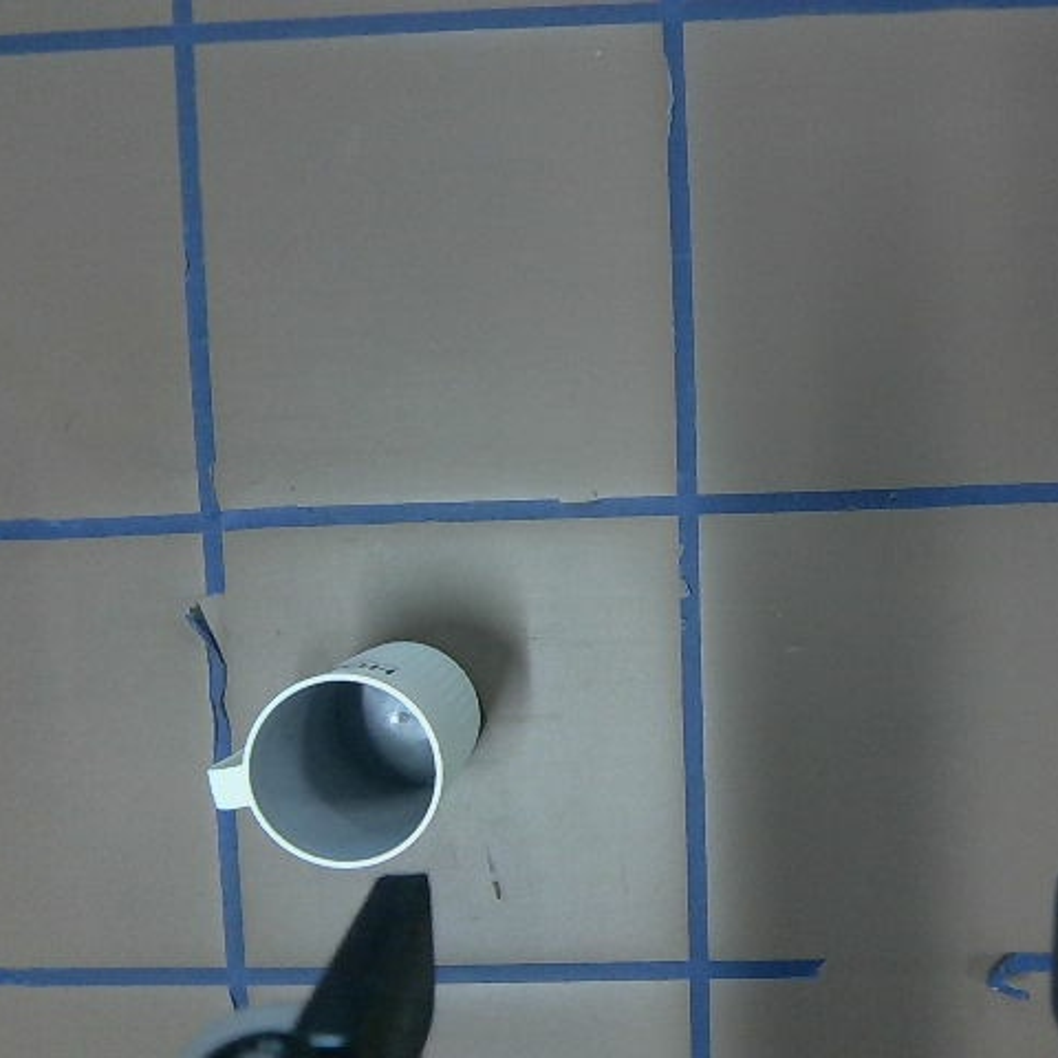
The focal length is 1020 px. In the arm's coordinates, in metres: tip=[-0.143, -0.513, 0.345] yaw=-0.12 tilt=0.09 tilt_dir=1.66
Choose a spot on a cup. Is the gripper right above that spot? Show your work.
Cup: at (344, 765)
Where the gripper would land: (701, 631)
Gap right in the picture ≈ -0.175 m
Gap up in the picture ≈ -0.061 m
Picture right, in the arm's axes = (cos(yaw), sin(yaw)) = (cos(-0.12), sin(-0.12)) = (0.993, -0.120)
Picture up, in the arm's axes = (-sin(yaw), cos(yaw)) = (0.120, 0.993)
Move = gap right × picture right + gap up × picture up = -0.175 × (0.993, -0.120) + (-0.061) × (0.120, 0.993) = (-0.181, -0.040) m
Goal = tip + move = (-0.143, -0.513) + (-0.181, -0.040) = (-0.324, -0.553) m
Distance to move = √((-0.181)² + (-0.040)²) = 0.185 m
Lined up (within 0.02 m)? 0.185 ≥ 0.02, so no
